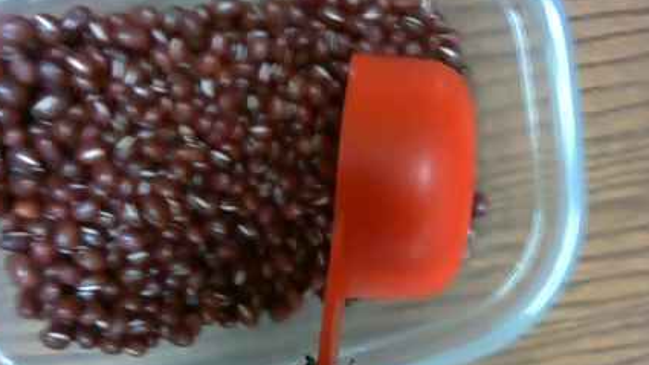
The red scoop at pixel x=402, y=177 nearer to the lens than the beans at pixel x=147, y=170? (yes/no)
yes
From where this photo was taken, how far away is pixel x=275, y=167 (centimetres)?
It's about 14.3 cm away.
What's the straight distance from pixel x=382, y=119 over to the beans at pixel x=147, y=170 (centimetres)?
Roughly 6.6 cm in a straight line.
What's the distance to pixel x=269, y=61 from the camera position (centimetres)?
Roughly 14.1 cm from the viewpoint.
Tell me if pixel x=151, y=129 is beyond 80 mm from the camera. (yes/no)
yes
